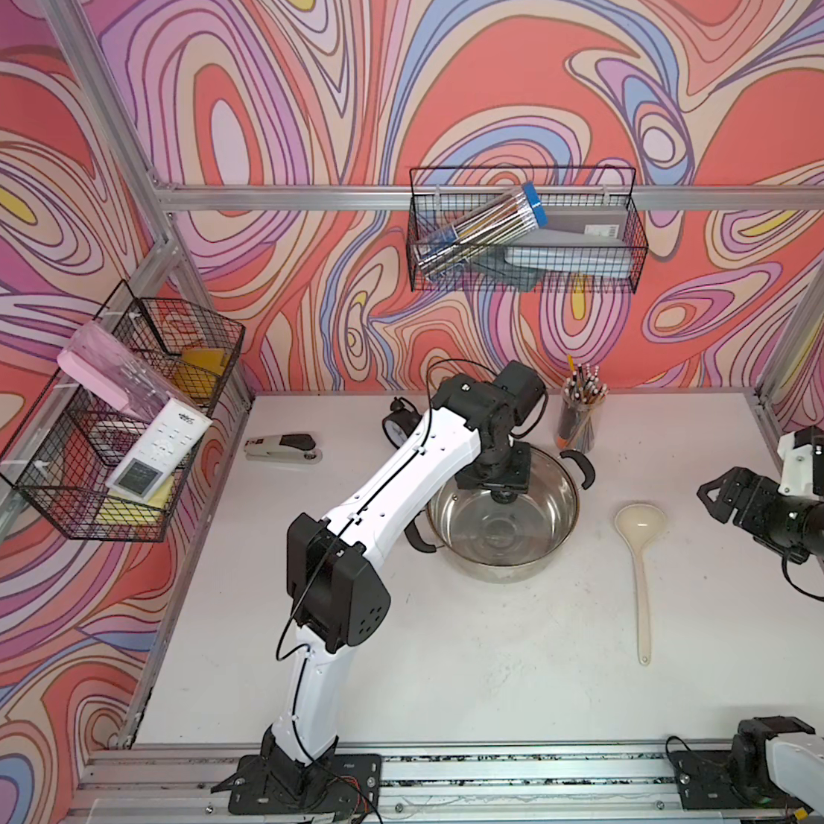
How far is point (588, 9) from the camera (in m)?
0.753
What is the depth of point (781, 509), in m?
0.595
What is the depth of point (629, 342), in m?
1.168
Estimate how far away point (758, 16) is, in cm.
74.9
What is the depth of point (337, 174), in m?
0.906
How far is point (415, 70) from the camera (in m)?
0.799
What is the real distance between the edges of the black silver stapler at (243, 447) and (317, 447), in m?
0.155
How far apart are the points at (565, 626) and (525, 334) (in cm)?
59.6
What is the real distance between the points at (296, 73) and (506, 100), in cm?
31.1
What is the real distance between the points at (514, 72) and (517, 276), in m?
0.291
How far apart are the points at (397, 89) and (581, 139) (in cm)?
29.5
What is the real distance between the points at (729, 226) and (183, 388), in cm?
95.5
